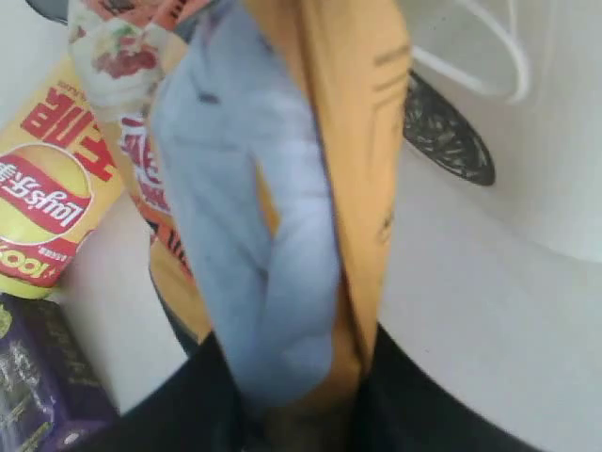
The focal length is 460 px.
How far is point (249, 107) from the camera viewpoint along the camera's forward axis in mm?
62

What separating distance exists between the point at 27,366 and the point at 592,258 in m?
0.241

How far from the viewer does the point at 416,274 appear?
19.3 centimetres

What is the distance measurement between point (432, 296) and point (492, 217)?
0.040 m

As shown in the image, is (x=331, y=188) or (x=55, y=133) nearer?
(x=331, y=188)

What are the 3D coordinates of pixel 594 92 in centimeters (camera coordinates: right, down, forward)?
(5.4, -2.1, 8.6)

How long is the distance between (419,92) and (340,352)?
0.303 ft

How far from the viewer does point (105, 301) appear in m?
0.250

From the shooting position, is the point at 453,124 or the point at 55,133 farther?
the point at 55,133

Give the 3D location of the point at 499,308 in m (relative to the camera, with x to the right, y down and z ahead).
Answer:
(0.075, 0.039, 0.175)

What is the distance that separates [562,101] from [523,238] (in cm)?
10.1

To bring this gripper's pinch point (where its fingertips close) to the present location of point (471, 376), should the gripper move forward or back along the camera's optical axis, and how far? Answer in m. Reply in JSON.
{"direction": "forward", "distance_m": 0.049}

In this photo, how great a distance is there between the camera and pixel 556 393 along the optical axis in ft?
0.519

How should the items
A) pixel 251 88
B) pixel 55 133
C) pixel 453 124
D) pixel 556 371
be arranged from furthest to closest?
1. pixel 55 133
2. pixel 556 371
3. pixel 453 124
4. pixel 251 88

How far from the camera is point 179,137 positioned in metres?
0.065

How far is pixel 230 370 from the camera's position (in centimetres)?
7.3

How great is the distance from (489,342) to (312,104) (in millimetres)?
145

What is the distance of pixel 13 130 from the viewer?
0.676ft

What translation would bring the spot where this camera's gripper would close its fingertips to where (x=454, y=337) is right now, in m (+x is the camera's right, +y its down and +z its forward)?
(0.060, 0.018, 0.057)

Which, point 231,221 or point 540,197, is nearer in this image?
point 231,221

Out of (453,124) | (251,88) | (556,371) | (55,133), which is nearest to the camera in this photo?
(251,88)

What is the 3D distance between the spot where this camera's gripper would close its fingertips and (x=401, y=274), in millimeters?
87

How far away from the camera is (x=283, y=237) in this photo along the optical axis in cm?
6.5

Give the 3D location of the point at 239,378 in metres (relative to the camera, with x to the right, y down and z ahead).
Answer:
(-0.009, 0.027, 0.073)

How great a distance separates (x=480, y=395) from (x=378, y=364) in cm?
11.2

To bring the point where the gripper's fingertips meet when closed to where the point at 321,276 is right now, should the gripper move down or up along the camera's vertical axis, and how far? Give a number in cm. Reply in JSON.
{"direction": "up", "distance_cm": 2.2}

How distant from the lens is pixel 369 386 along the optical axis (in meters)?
0.073
